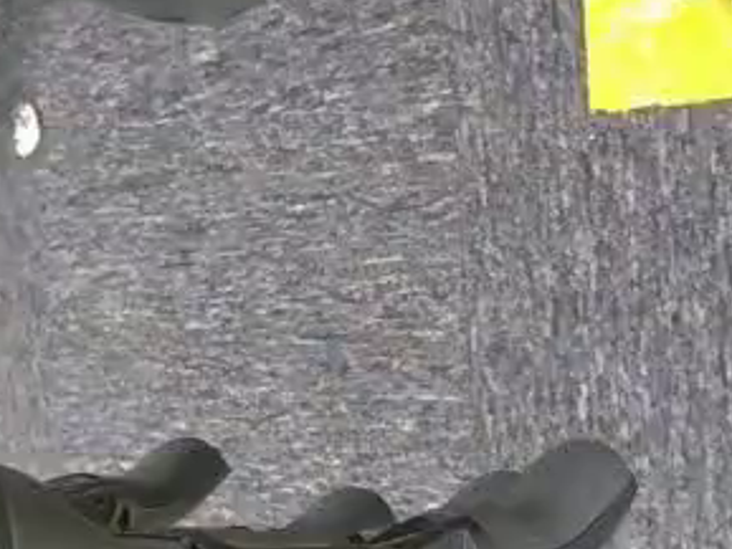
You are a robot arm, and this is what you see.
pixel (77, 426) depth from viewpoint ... 97.5 cm
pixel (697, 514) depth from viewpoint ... 60.2 cm
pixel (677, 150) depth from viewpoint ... 59.8 cm
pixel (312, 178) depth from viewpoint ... 77.0 cm
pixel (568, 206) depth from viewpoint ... 64.4 cm
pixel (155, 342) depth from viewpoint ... 89.4 cm
